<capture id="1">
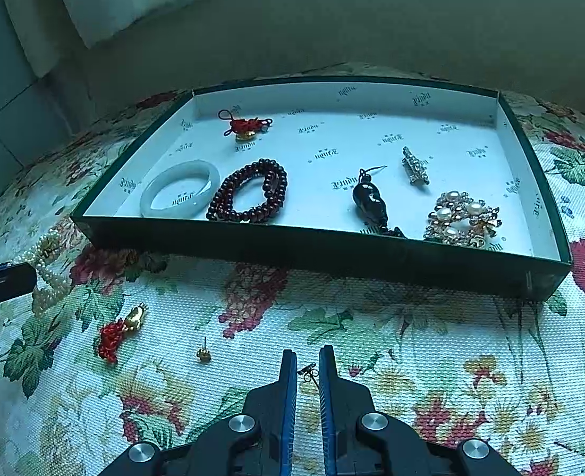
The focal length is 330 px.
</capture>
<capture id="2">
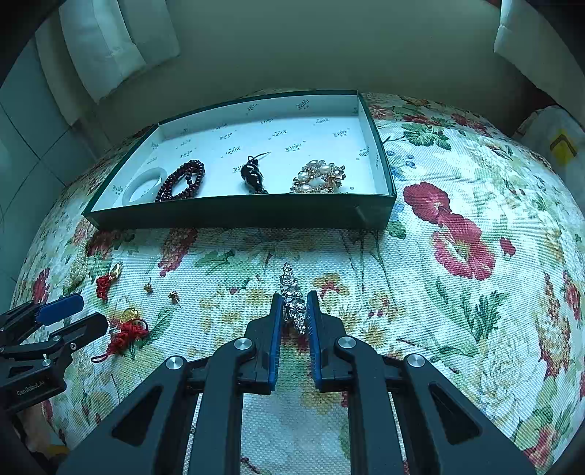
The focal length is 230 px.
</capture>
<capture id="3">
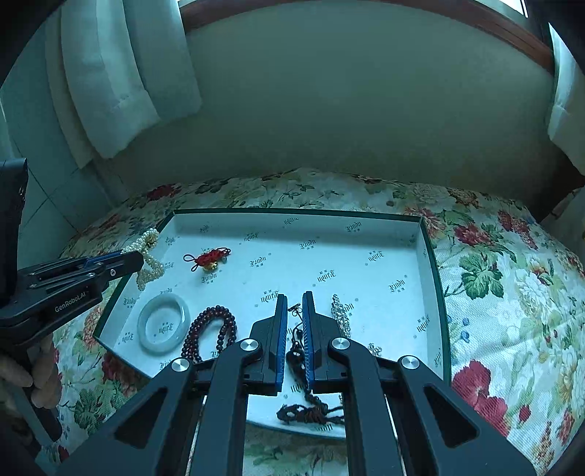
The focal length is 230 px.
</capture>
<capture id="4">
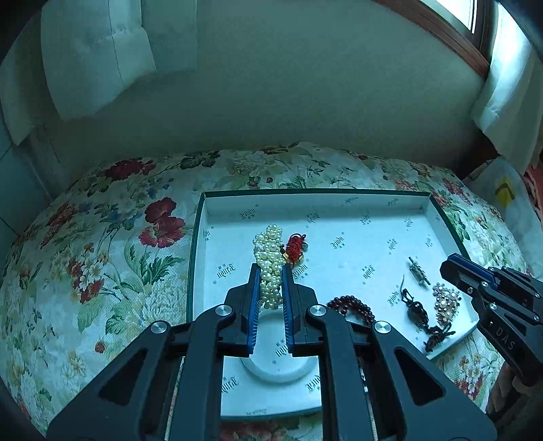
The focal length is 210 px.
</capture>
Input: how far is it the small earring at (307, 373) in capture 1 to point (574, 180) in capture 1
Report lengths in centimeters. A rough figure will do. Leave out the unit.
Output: 27
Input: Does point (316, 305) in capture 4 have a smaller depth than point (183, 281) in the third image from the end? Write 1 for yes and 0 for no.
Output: 1
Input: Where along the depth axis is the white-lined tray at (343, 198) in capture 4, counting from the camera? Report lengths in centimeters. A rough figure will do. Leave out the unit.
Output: 25
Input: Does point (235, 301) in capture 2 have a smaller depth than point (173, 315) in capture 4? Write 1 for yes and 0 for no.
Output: 1
